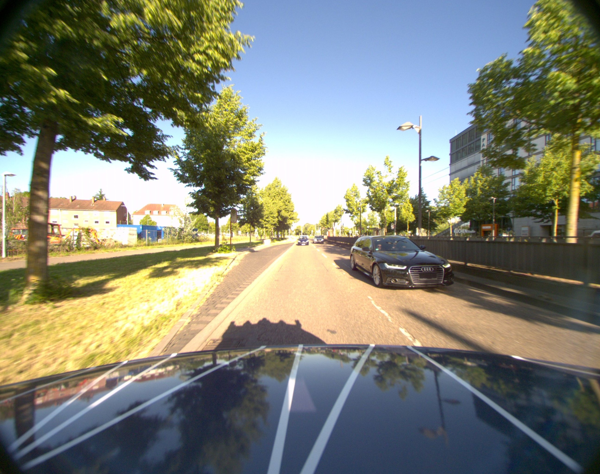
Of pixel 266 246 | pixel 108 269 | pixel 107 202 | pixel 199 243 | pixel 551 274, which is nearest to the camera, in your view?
pixel 551 274

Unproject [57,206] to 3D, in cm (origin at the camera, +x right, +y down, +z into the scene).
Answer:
(-7492, -997, 6471)

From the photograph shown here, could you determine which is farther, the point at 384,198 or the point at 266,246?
the point at 266,246

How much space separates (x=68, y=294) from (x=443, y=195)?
3020cm

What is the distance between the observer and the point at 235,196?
44.6ft

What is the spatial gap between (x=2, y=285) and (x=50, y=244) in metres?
11.2

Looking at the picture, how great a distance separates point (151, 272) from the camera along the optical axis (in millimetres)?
8660

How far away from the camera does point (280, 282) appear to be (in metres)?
7.37

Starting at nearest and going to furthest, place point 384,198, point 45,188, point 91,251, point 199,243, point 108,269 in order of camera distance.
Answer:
point 45,188 < point 108,269 < point 384,198 < point 91,251 < point 199,243

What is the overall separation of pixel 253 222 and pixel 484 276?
22.6 metres

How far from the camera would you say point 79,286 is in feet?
21.1

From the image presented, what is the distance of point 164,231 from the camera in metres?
27.7

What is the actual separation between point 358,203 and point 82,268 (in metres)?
21.8

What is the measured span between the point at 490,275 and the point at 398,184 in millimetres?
8903

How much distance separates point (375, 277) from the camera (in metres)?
6.46

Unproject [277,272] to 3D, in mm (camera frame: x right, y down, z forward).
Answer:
(-1042, 1480, 9285)

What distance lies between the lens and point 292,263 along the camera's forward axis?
40.1 ft

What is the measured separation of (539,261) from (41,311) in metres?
11.0

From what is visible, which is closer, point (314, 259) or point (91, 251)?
point (314, 259)

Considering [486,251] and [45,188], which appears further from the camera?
[486,251]

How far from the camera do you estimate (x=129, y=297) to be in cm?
545

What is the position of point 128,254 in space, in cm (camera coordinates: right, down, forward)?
(-1371, 119, 1671)

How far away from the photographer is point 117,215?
69.5m
